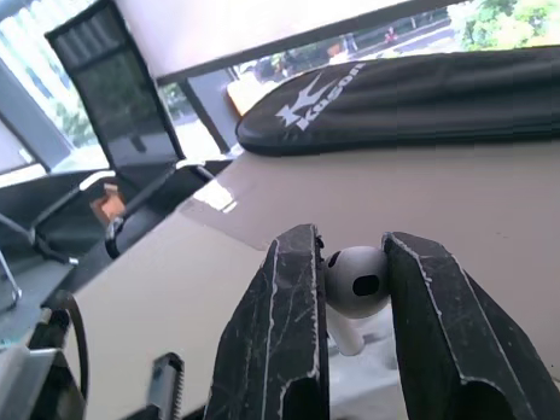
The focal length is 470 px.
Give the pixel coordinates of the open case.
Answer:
(365, 372)

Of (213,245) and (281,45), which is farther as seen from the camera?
(281,45)

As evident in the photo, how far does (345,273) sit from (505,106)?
1.294ft

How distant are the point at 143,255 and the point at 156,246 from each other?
2.1 cm

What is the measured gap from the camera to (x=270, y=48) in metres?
1.052

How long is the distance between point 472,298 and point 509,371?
13mm

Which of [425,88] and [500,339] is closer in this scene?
[500,339]

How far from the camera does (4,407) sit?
0.147m

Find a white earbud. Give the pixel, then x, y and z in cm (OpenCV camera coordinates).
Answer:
(359, 278), at (1.6, 1.4, 9.5)

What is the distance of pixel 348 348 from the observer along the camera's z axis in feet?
0.402

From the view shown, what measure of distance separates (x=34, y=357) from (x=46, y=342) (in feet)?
0.076

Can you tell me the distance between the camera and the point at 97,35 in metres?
1.385

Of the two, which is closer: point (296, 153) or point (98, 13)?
point (296, 153)

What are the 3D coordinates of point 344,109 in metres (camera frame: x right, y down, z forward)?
(0.082, -0.128, 0.591)

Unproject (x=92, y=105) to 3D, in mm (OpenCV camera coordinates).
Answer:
(-618, -347, 1609)

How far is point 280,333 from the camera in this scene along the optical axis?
0.064 metres

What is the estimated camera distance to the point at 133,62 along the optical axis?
53.02 inches

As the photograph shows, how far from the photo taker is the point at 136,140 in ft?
5.096

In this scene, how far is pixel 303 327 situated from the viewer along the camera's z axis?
0.065 metres
